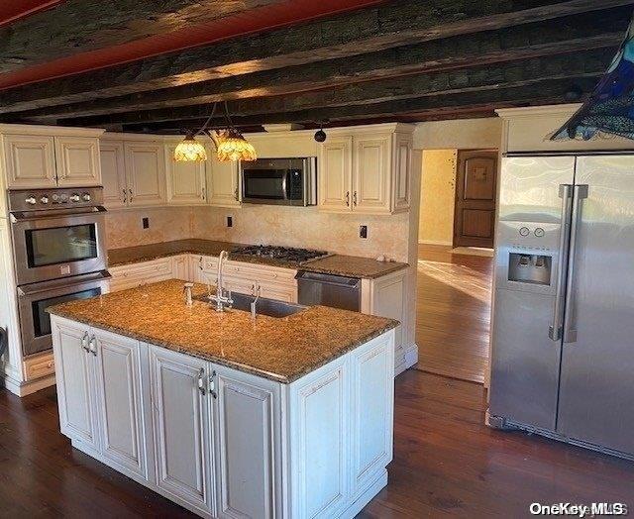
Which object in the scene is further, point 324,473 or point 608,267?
point 608,267

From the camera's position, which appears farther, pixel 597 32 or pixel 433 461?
pixel 433 461

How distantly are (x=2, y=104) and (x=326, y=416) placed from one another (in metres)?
2.84

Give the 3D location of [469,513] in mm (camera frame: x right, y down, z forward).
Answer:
(814, 1360, 2793)

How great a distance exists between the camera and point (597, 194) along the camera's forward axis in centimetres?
319

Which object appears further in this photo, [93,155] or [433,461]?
[93,155]

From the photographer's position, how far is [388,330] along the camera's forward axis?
113 inches

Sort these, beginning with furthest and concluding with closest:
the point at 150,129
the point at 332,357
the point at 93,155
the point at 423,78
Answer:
the point at 150,129 > the point at 93,155 > the point at 423,78 > the point at 332,357

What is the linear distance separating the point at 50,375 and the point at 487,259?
26.3 ft

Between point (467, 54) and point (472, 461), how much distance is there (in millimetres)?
2464

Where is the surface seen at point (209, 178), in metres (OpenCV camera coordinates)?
(-1.19, -0.90, 5.79)

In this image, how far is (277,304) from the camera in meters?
3.39

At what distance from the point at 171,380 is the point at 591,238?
262 centimetres

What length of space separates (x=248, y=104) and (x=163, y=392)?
6.81 feet

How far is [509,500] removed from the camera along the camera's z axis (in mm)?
2906

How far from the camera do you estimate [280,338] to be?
104 inches

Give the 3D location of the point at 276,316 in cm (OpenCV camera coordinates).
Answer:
(-26, 37, 340)

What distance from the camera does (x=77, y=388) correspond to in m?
3.22

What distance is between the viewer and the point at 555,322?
339 centimetres

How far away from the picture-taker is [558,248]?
3334mm

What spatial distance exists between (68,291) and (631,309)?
164 inches

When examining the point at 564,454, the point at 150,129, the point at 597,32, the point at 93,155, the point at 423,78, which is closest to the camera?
the point at 597,32

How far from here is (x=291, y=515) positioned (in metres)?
2.32
